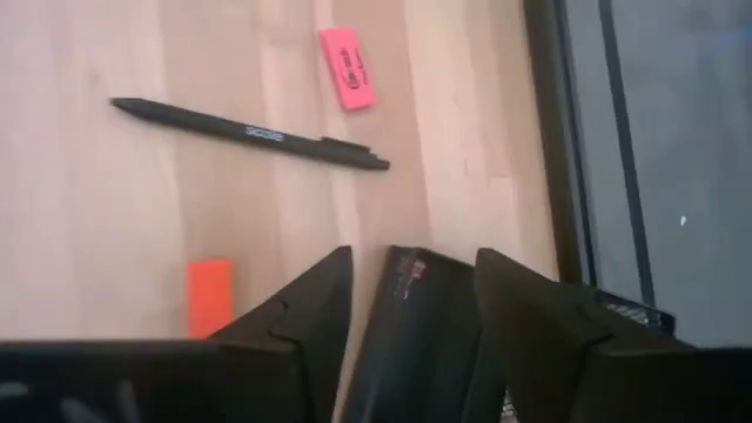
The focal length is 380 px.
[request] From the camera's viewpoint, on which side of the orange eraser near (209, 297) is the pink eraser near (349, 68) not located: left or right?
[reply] Left.
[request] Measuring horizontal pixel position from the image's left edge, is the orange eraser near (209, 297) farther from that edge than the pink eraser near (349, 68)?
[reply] No.
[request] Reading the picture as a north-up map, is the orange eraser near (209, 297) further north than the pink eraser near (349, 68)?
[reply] No.
